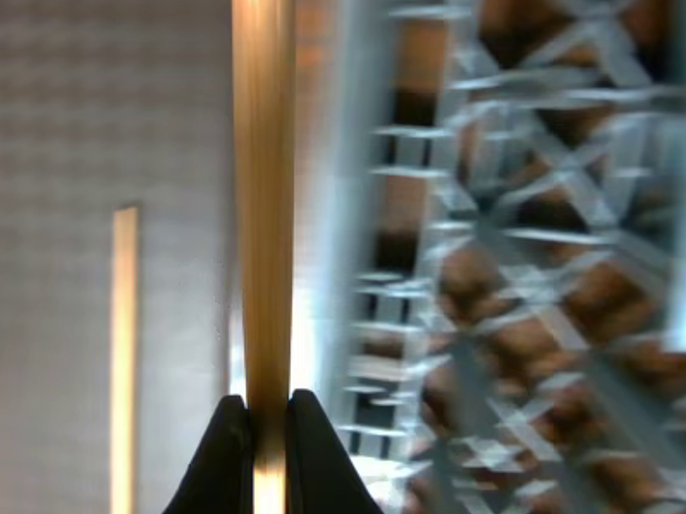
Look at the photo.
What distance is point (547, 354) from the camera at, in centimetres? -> 25.8cm.
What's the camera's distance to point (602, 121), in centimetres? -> 22.2cm.
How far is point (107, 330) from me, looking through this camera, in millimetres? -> 270mm.
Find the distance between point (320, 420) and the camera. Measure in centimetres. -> 8.7cm.
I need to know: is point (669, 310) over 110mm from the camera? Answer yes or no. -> Yes.
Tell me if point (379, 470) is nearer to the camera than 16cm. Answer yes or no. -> No.
